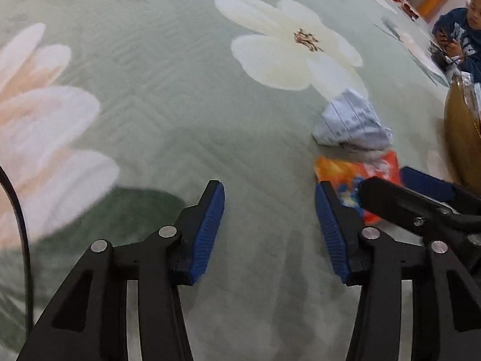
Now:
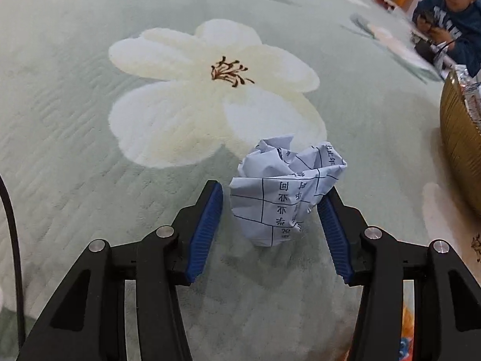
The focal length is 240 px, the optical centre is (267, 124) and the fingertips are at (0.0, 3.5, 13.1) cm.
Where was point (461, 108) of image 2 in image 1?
[461, 102]
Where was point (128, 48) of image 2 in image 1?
[229, 5]
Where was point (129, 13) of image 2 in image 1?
out of view
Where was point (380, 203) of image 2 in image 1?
[401, 155]
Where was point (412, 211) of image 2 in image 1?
[422, 166]
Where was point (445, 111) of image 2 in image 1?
[448, 106]
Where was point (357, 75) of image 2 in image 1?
[386, 63]
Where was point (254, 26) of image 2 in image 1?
[316, 11]
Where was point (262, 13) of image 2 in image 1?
[317, 1]
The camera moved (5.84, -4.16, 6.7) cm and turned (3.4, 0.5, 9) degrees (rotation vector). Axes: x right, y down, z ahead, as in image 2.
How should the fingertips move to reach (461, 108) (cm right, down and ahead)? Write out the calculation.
Same point in image 1: (461, 102)
Lens distortion: too large to triangulate
Depth ≈ 17.4 cm
Right of the camera ≈ 18.6 cm
Down from the camera ≈ -1.6 cm
From the fingertips = (right, down, depth) − fingertips = (18.6, -1.6, 17.4) − (0.0, 3.5, 13.1) = (18.6, -5.1, 4.3) cm
Would closing now pinch that exact spot? no
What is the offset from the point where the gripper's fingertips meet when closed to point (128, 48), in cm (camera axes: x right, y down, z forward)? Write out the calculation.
Same point in image 1: (229, 5)
Lens distortion: too large to triangulate
Depth ≈ 17.4 cm
Right of the camera ≈ -12.0 cm
Down from the camera ≈ -6.5 cm
From the fingertips = (right, down, depth) − fingertips = (-12.0, -6.5, 17.4) − (0.0, 3.5, 13.1) = (-12.0, -10.0, 4.3) cm
Would closing now pinch that exact spot? no
